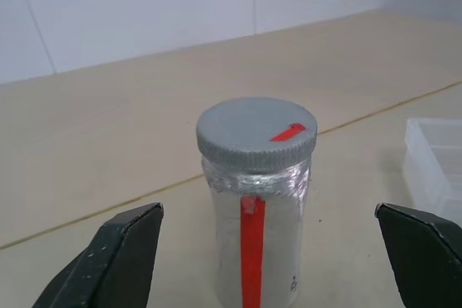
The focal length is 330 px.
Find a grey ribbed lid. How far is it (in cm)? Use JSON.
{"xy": [238, 131], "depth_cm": 13.2}
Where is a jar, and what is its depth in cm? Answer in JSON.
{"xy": [257, 142], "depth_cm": 12.6}
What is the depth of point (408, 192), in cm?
25.0
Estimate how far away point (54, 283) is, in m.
0.063
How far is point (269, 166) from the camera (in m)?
0.127
